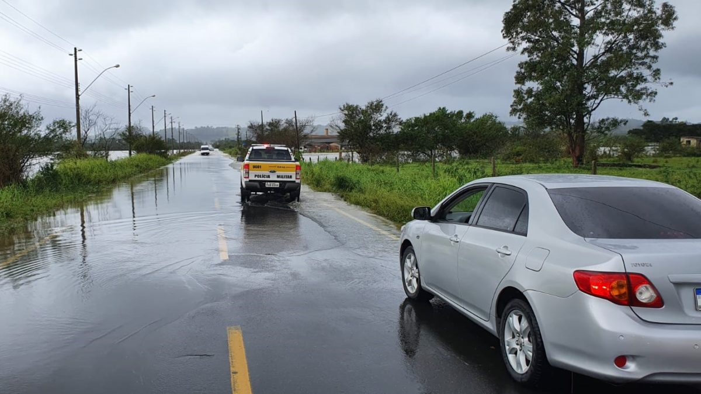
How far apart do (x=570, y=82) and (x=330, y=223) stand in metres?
29.0

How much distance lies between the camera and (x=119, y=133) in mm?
44781

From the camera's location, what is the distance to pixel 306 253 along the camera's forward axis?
8.95 m

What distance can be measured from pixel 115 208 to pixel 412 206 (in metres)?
8.46

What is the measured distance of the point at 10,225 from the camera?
12.6 meters

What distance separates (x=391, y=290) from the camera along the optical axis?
22.1 feet

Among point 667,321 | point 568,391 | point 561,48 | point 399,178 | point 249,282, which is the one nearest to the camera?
point 667,321

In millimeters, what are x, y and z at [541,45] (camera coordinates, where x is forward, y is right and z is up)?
(38156, 13092, 10334)

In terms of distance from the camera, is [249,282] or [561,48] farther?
[561,48]

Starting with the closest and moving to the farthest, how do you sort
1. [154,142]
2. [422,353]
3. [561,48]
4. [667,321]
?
[667,321] < [422,353] < [561,48] < [154,142]

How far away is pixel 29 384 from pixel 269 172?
536 inches

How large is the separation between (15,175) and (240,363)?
57.2 ft

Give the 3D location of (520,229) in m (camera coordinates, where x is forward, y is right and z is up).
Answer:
(4.26, 1.30, -0.25)

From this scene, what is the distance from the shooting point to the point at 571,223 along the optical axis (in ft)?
12.7

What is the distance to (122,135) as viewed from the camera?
182ft

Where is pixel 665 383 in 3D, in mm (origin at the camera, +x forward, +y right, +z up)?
(3340, 1884, -1118)

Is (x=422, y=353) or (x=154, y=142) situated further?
(x=154, y=142)

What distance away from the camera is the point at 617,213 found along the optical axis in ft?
13.1

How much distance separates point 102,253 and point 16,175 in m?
11.9

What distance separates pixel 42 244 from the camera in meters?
10.1

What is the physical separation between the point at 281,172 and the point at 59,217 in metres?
6.31

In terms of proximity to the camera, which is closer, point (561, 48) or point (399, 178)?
point (399, 178)

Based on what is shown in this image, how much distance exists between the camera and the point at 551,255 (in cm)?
373
